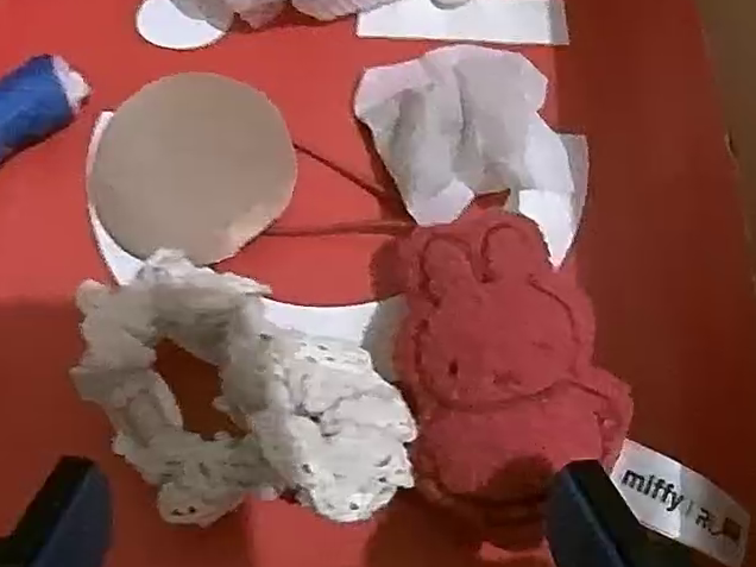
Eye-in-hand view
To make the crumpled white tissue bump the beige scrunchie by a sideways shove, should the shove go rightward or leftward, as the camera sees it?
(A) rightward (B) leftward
(B)
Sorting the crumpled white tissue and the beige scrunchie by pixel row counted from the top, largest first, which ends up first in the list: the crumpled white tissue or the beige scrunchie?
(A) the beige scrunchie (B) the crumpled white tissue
(A)
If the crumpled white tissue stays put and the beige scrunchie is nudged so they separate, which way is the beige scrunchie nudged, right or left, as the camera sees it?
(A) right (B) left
(B)
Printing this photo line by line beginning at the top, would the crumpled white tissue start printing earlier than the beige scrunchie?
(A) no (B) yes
(B)
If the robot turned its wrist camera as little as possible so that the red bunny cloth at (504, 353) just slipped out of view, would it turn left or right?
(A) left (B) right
(A)
